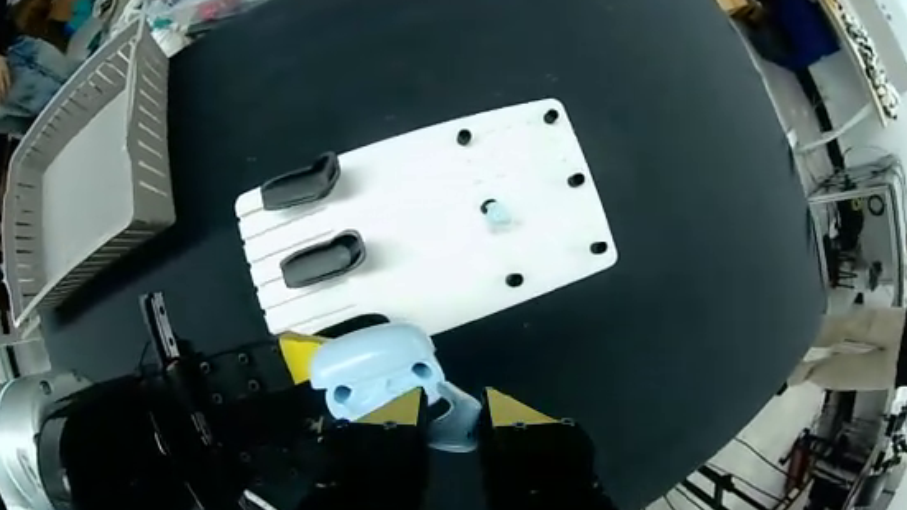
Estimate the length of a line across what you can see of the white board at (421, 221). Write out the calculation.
Real size ≈ 16.0 cm
Endpoints: (395, 136), (453, 327)
Size in pixels = √((453 - 395)² + (327 - 136)²) = 200 px
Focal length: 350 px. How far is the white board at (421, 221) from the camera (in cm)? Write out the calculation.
Distance = focal length · real size / size in pixels = 350 · 16.0 / 200 = 28.0 cm
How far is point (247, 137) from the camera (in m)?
0.260
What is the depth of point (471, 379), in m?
0.275
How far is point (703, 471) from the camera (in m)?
0.796
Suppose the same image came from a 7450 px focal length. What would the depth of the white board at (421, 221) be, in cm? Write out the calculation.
Distance = focal length · real size / size in pixels = 7450 · 16.0 / 200 = 596.0 cm
